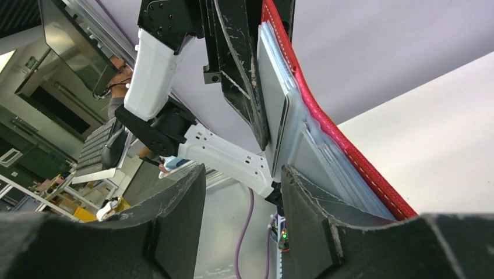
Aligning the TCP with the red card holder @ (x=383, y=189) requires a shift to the right.
